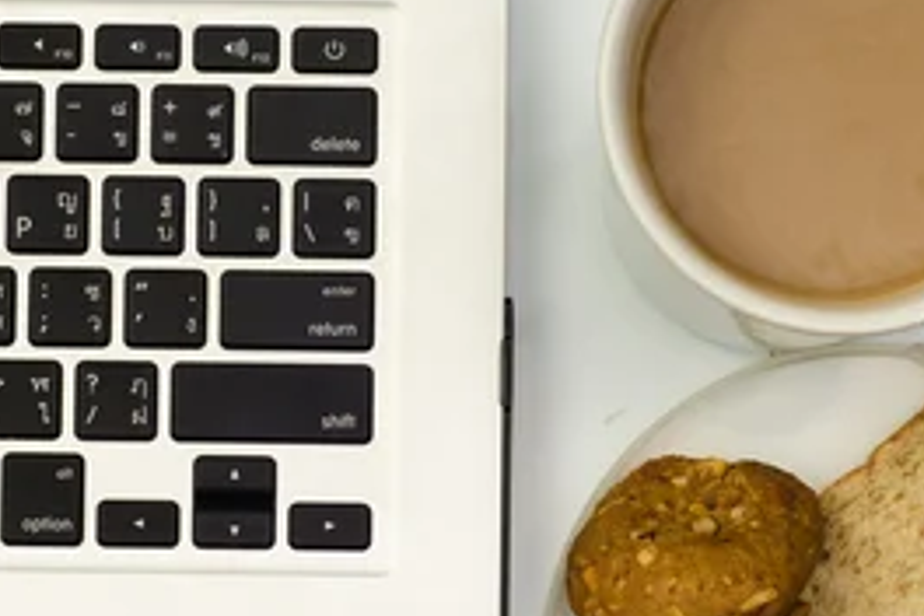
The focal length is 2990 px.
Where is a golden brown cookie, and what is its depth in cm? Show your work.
Pixel: (694, 558)
Edge pixels: (568, 600), (820, 516)
Size in the image = √((820 - 568)² + (600 - 516)²) = 266 px
True size ≈ 5.2 cm
Depth = focal length × true size / size in the image = 2990 × 5.2 / 266 = 58.5 cm
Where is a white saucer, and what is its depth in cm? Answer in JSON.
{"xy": [810, 446], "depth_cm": 61.1}
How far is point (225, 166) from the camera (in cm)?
58.7
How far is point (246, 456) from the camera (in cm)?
58.5
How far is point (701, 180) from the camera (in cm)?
57.4
